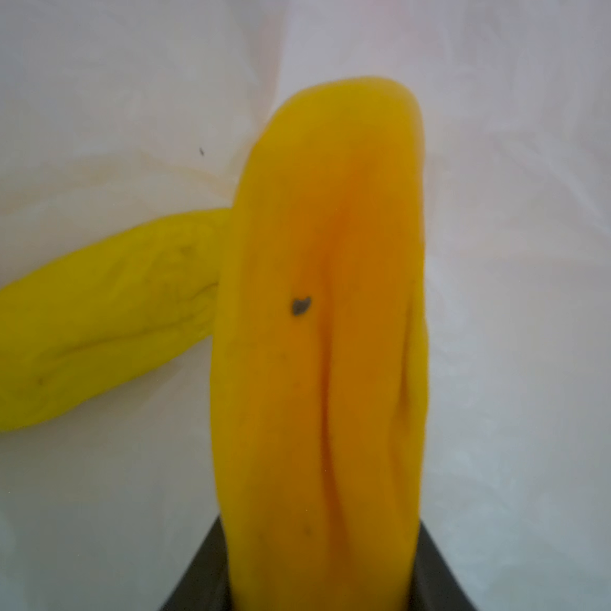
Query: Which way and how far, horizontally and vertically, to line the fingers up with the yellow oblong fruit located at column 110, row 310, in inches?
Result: 3.1 inches left and 1.2 inches up, roughly.
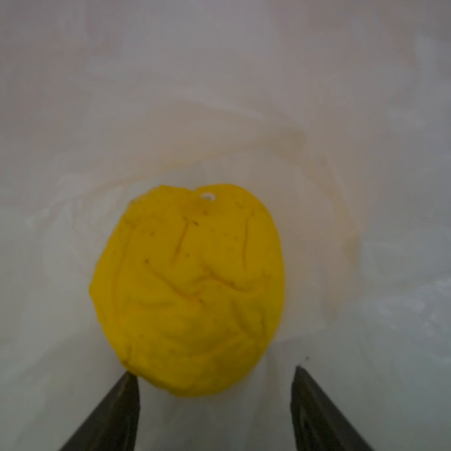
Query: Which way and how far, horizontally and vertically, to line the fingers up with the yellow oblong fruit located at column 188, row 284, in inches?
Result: 0.4 inches left and 1.3 inches up, roughly.
